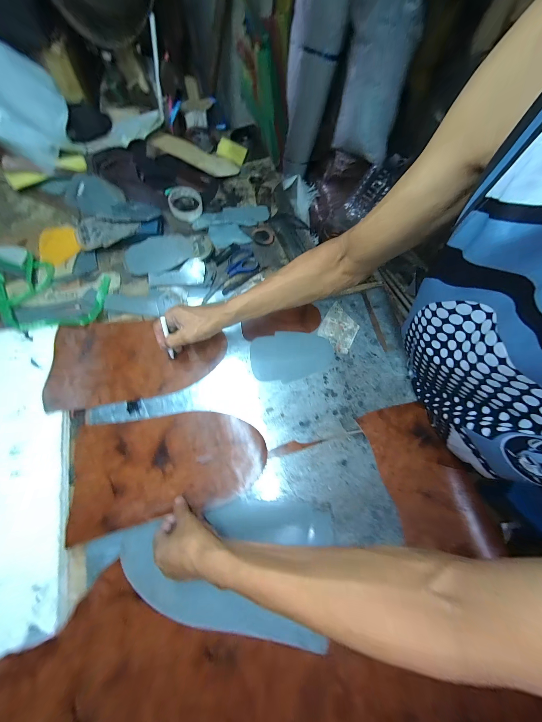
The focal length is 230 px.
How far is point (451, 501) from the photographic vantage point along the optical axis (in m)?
0.376

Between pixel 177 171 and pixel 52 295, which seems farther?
pixel 177 171

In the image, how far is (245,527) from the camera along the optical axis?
0.359 m

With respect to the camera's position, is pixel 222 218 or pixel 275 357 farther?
pixel 222 218

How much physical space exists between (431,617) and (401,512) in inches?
9.26

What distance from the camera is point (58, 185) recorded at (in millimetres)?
626

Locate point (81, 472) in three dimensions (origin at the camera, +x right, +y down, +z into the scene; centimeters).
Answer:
(-32.1, 18.9, 39.4)

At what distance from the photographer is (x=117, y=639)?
32.4 centimetres

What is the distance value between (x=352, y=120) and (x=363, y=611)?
1.958 m

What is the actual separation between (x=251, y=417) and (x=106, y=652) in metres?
0.367

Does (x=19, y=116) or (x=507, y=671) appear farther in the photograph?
(x=19, y=116)

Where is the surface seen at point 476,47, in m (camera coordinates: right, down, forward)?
(0.864, -1.320, 0.977)

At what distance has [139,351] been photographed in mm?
469

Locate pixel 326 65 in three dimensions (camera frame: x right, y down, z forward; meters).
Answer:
(0.311, -1.646, 1.295)

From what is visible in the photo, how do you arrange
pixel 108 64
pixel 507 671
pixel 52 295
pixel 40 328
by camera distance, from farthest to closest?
pixel 108 64, pixel 52 295, pixel 40 328, pixel 507 671

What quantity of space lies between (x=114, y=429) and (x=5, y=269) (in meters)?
0.481

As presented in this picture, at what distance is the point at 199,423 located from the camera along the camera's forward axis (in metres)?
0.427

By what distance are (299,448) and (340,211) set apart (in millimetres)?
1565

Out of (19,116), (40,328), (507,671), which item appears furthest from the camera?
(19,116)

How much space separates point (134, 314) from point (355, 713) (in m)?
0.735

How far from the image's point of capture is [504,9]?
896mm

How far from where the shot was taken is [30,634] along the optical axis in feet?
1.030

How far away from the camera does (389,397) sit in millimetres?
442
